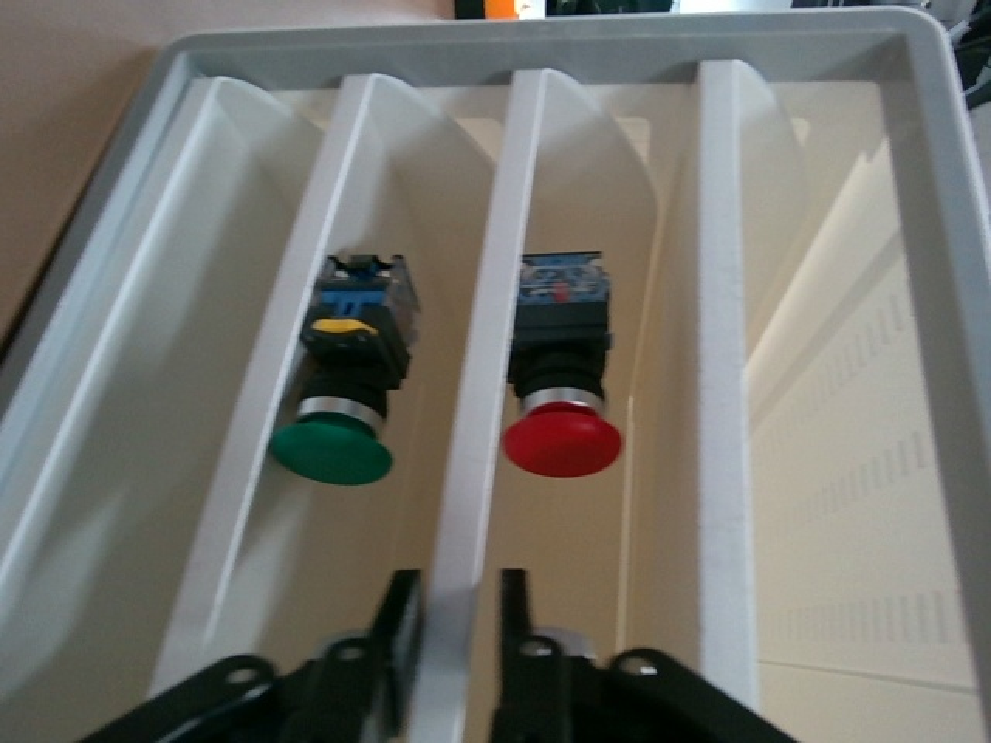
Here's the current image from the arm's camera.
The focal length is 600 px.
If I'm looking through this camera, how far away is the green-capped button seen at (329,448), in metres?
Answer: 0.184
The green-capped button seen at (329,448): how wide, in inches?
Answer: 1.4
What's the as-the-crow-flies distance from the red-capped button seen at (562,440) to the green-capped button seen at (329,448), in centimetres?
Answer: 7.2
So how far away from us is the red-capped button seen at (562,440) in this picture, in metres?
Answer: 0.183
